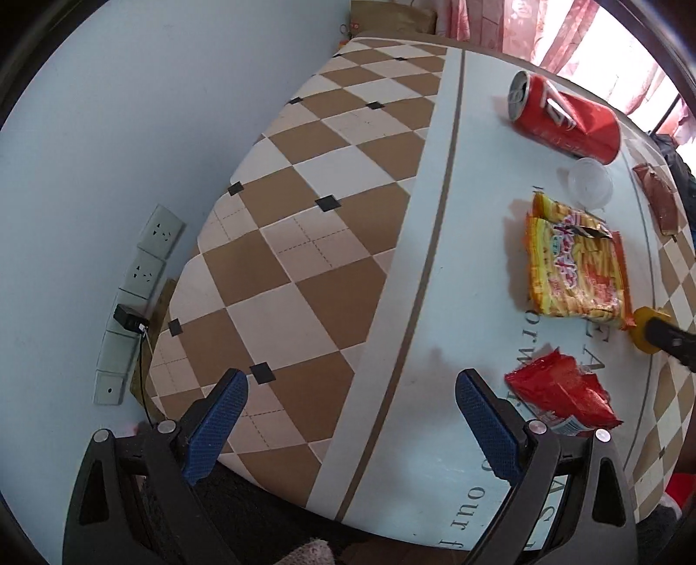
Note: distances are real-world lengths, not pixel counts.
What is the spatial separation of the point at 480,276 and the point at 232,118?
588 mm

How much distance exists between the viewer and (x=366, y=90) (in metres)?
0.201

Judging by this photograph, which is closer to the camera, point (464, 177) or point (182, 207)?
point (464, 177)

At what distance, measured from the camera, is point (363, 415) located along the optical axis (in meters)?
0.132

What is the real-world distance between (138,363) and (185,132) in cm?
47.5

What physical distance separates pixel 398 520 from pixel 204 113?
638 mm

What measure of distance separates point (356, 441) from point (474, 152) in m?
0.210

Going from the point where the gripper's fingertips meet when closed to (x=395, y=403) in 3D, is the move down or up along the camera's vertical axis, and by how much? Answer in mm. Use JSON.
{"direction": "down", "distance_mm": 22}

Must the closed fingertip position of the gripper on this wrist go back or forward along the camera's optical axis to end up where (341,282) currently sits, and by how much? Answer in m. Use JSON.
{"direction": "forward", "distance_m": 0.023}

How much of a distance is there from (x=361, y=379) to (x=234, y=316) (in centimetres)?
8.7

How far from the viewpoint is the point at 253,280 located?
6.39 inches

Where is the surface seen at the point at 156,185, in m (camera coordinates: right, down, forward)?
(-0.350, -0.197, 0.362)

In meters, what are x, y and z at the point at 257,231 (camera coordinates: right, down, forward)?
(-0.063, -0.043, 0.172)

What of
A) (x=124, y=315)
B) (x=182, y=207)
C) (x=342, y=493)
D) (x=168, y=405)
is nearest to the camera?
(x=342, y=493)

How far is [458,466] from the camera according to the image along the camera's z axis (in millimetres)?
115

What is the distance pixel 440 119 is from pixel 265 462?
0.921 ft

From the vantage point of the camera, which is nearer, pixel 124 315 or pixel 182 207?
pixel 124 315

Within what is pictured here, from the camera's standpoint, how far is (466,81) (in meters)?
0.193

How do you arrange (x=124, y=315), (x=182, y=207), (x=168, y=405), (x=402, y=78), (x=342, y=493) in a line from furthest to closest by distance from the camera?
(x=182, y=207) > (x=124, y=315) > (x=402, y=78) > (x=168, y=405) > (x=342, y=493)

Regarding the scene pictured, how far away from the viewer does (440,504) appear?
110mm

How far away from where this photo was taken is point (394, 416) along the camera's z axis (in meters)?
0.129

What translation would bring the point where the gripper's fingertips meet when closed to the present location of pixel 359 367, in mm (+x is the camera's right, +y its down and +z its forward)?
(6, 4, 8)

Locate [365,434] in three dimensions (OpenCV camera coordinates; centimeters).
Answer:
(0.8, 7.5, 12.8)

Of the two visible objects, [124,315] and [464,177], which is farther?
[124,315]

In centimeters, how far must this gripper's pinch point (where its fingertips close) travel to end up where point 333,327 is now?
2.5

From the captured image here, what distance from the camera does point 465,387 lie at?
0.100 meters

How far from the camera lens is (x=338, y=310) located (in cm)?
14.9
